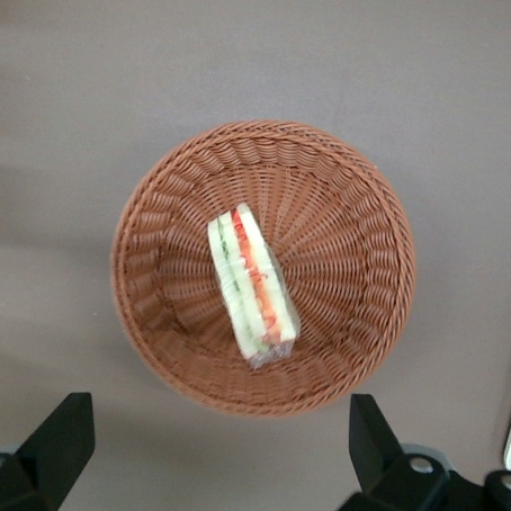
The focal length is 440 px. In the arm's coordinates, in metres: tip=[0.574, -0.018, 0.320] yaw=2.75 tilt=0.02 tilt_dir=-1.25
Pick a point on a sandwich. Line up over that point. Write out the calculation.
Sandwich: pixel (251, 284)
Spot straight below the gripper: (245, 283)
Offset right in the image ~ 0.004 m
Offset up in the image ~ 0.000 m
Image right, in the arm's axes = (cos(yaw), sin(yaw)) = (cos(2.75), sin(2.75)) = (-0.924, 0.382)
Image up, in the arm's axes = (-sin(yaw), cos(yaw)) = (-0.382, -0.924)
Move = offset right * image right + offset up * image up = 0.004 * (-0.924, 0.382) + 0.000 * (-0.382, -0.924) = (-0.004, 0.002) m
Target = tip + move = (0.574, -0.018) + (-0.004, 0.002) = (0.570, -0.016) m
Length of the move = sqrt((-0.004)**2 + 0.002**2) = 0.004 m
Lined up before moving (within 0.02 m)? 0.004 < 0.02, so yes
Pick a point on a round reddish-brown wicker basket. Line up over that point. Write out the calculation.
Round reddish-brown wicker basket: pixel (153, 211)
Spot straight below the gripper: (245, 283)
Offset right in the image ~ -0.091 m
Offset up in the image ~ 0.061 m
Image right, in the arm's axes = (cos(yaw), sin(yaw)) = (cos(2.75), sin(2.75)) = (-0.924, 0.382)
Image up, in the arm's axes = (-sin(yaw), cos(yaw)) = (-0.382, -0.924)
Move = offset right * image right + offset up * image up = -0.091 * (-0.924, 0.382) + 0.061 * (-0.382, -0.924) = (0.061, -0.091) m
Target = tip + move = (0.574, -0.018) + (0.061, -0.091) = (0.635, -0.109) m
Length of the move = sqrt(0.061**2 + (-0.091)**2) = 0.110 m
Lined up before moving (within 0.02 m)? 0.110 >= 0.02, so no
